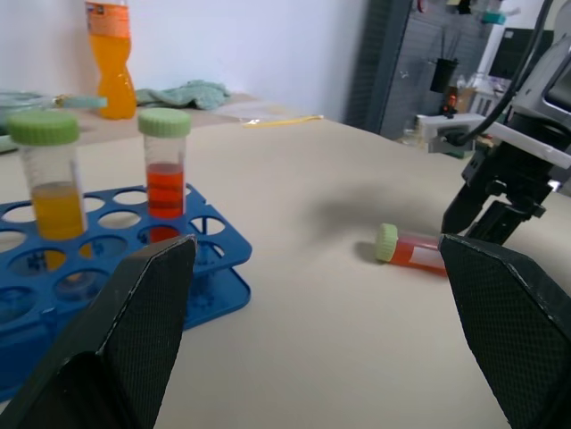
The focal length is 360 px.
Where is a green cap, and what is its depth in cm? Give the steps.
Location: (159, 122)
Endpoints: (138, 122), (190, 122)
Size in pixels = 190 - 138 = 52 px
Actual size ≈ 3.2 cm
Depth = focal length * actual size / size in pixels = 360 * 3.2 / 52 = 22.2 cm
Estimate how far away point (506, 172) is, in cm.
28.4
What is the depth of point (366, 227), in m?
0.376
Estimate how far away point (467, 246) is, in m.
0.087
